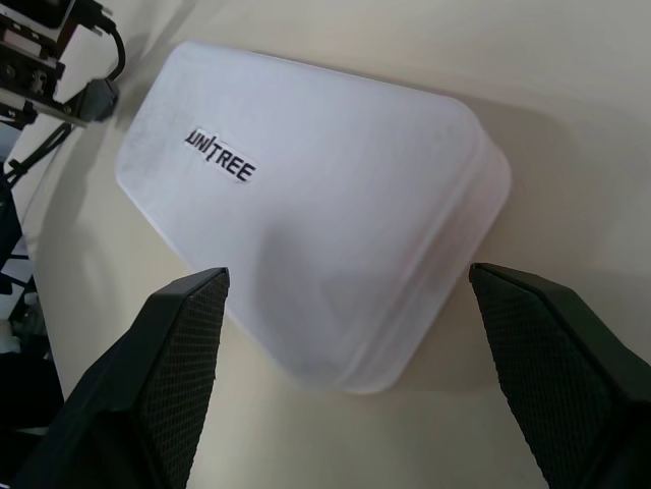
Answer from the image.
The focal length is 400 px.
**Question:** What's the depth of the box near x=326, y=203 in this frame? Use a full sentence.
**Answer:** The camera is separated from the box near x=326, y=203 by 11.1 cm.

**Question:** What's the depth of point x=405, y=211 in this frame? Use a full sentence.
**Answer:** The camera is separated from point x=405, y=211 by 9.6 cm.

**Question:** What's the depth of point x=496, y=296 in this frame? Use a full sentence.
**Answer:** The camera is separated from point x=496, y=296 by 8.5 cm.

**Question:** What's the depth of point x=632, y=401 in this frame? Use a full sentence.
**Answer:** The camera is separated from point x=632, y=401 by 5.5 cm.

**Question:** What's the depth of point x=263, y=213 in this frame? Use a full sentence.
**Answer:** The camera is separated from point x=263, y=213 by 12.5 cm.

**Question:** What's the depth of point x=79, y=256 in this frame? Use a full sentence.
**Answer:** The camera is separated from point x=79, y=256 by 29.2 cm.

**Question:** From where this photo was taken, how far away is point x=465, y=269? Use a full sentence.
**Answer:** From the lens, point x=465, y=269 is about 10.8 cm away.

**Question:** If I'm looking through this camera, how far away is point x=274, y=325? Use a full sentence.
**Answer:** The scene depth at point x=274, y=325 is 11.0 cm.

